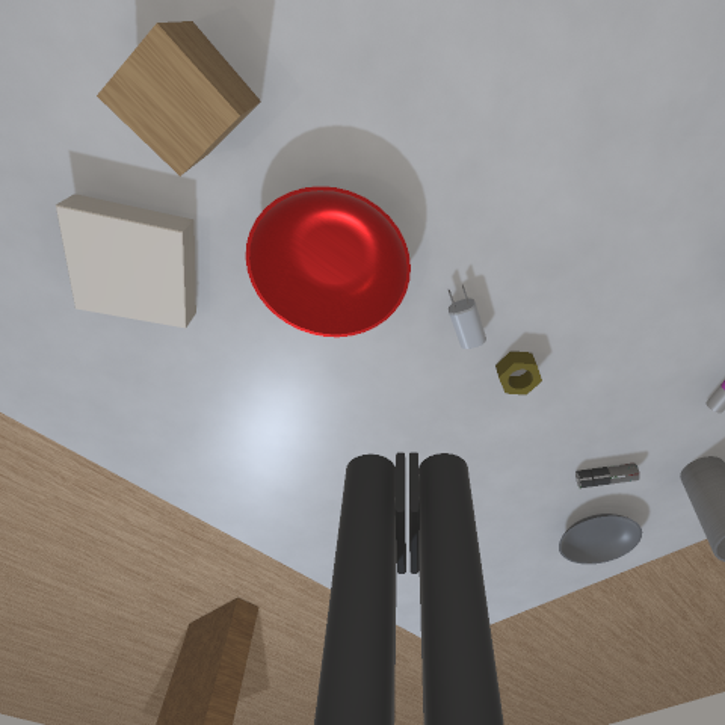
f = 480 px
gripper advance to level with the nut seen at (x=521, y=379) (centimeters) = 30.3
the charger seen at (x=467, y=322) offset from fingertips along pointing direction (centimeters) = 28.8
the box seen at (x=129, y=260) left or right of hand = left
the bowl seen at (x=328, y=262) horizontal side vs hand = left
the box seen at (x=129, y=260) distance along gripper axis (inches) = 10.9
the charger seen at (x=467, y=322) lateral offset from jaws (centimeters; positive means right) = 5.3
